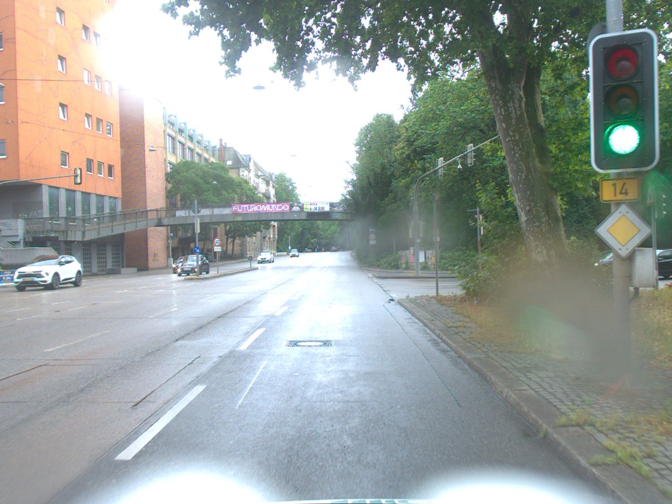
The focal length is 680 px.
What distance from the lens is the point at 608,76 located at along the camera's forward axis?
680 cm

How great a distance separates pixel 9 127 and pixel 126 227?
13.6 m

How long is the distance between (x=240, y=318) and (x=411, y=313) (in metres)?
4.24

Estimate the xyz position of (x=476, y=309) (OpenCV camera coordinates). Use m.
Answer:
(3.34, 1.31, 16.12)

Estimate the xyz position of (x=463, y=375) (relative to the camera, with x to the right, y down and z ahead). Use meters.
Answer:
(1.59, 1.47, 8.44)

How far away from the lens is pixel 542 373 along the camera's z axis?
25.5 ft

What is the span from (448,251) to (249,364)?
46.8 metres

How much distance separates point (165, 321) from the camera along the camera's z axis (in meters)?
16.3

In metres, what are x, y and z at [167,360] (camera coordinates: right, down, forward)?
(-2.47, 1.53, 10.03)

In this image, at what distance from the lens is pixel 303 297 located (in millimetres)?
23433

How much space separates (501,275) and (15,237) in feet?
142

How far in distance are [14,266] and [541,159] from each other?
137 feet

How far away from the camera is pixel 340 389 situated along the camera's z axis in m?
7.61

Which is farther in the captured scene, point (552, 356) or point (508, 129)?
point (508, 129)

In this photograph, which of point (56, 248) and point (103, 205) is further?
point (103, 205)

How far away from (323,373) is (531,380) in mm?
2692

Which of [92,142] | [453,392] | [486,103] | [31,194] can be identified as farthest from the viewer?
[92,142]

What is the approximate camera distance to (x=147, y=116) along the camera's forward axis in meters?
75.9

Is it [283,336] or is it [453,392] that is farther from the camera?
[283,336]

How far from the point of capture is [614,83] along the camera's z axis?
675 centimetres

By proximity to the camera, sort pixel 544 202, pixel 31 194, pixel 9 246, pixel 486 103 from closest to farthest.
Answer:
pixel 544 202, pixel 486 103, pixel 9 246, pixel 31 194

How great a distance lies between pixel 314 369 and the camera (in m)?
9.11

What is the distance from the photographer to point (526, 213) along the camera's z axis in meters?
19.3
